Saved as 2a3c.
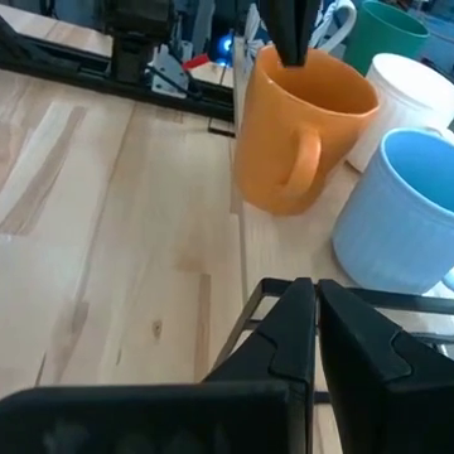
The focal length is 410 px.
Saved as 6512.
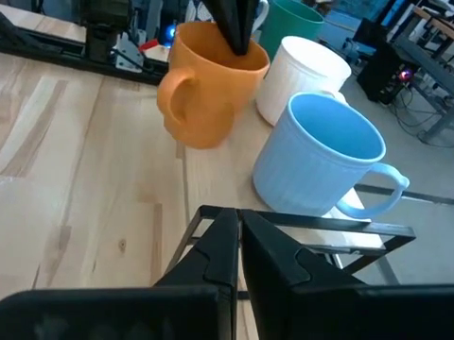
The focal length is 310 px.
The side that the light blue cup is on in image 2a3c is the right.
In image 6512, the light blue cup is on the right.
